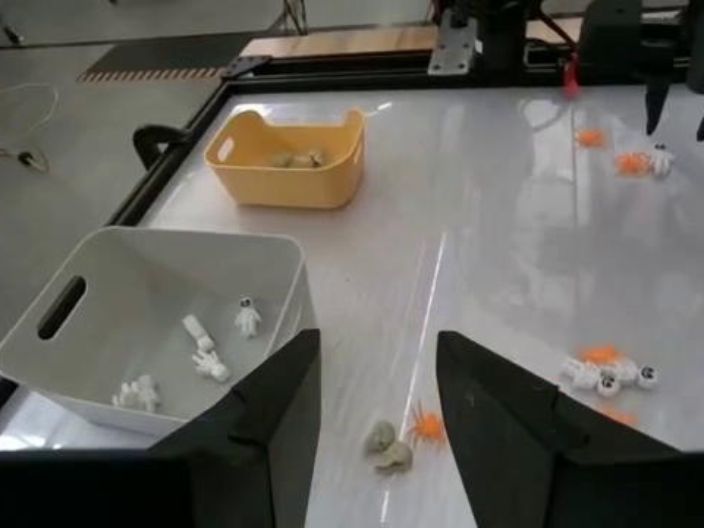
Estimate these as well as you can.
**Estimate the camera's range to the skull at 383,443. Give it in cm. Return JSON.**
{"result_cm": 30.5}

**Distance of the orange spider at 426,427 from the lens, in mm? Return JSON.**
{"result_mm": 315}

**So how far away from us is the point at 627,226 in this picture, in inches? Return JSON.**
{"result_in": 15.8}

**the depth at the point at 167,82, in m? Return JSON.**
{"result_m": 2.704}

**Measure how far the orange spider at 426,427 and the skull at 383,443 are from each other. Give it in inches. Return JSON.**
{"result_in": 1.2}

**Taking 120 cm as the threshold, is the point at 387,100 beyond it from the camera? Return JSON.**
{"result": false}

